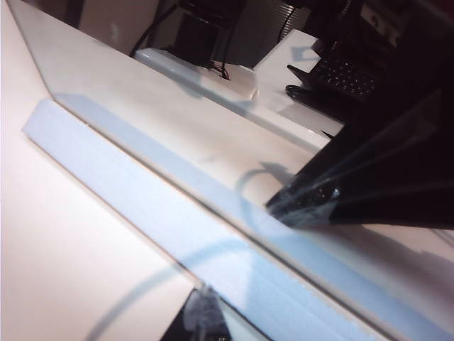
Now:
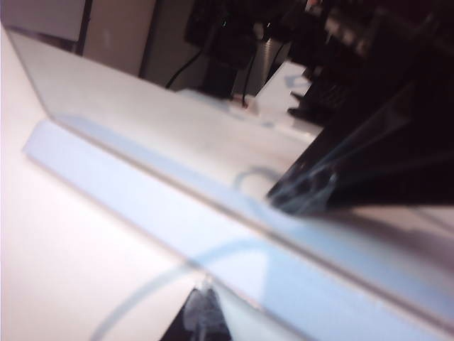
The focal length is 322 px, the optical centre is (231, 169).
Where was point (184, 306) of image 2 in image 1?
on the gripper
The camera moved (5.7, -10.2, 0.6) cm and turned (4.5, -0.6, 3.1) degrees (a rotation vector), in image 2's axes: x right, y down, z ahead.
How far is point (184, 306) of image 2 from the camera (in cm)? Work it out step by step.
Same point in image 1: it moves with the camera, so can't triangulate
Estimated depth ≈ 8.7 cm
